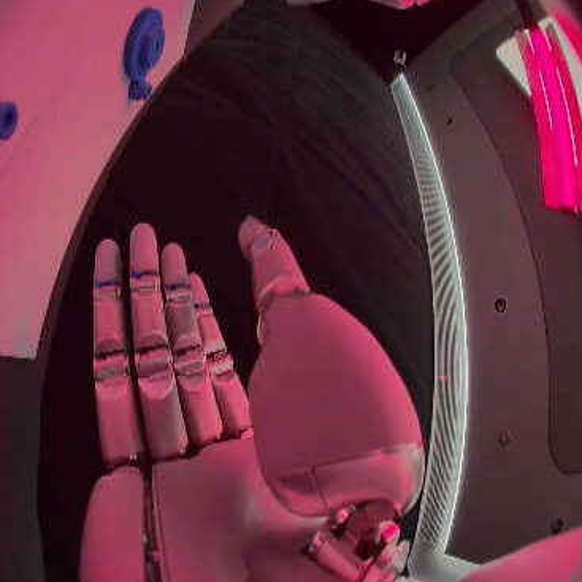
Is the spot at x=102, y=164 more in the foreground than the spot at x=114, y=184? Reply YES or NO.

YES

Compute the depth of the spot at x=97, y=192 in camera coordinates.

About 14.9 cm

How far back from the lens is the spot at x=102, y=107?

About 10.9 cm

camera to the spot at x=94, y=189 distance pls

About 14.4 cm

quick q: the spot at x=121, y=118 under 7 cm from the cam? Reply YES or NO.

NO

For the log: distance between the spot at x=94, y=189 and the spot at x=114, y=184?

About 2.7 cm

